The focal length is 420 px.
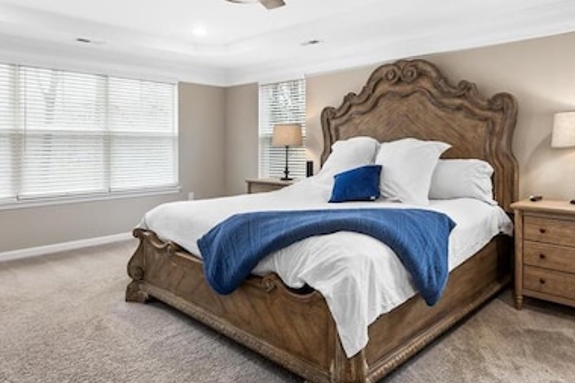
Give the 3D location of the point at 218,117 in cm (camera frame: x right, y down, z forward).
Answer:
(-101, -113, 626)

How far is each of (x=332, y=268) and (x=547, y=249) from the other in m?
1.84

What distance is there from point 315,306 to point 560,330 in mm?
1781

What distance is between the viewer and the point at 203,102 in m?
6.07

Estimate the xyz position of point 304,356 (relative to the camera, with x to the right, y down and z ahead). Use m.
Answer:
(0.09, 0.79, 2.13)

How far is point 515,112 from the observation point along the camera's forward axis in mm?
3360

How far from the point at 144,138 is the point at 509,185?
436 cm

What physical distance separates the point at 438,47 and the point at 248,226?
2.74 m

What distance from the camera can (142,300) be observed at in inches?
131

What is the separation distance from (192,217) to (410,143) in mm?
1944

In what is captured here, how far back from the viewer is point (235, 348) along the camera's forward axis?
8.51 feet

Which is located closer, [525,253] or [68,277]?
[525,253]

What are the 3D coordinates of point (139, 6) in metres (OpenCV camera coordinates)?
(-1.33, -1.69, 3.76)

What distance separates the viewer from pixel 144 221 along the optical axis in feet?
10.9

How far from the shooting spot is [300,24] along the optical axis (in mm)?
4178

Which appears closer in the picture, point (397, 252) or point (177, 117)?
point (397, 252)

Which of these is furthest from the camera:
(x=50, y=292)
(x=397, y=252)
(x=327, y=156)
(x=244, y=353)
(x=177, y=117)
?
(x=177, y=117)

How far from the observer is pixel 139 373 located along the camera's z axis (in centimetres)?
237

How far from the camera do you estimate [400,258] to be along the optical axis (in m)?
2.06

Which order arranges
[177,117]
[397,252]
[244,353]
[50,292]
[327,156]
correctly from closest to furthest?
[397,252], [244,353], [50,292], [327,156], [177,117]

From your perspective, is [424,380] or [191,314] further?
[191,314]

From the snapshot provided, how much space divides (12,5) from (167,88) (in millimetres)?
2117

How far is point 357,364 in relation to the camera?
6.24 feet
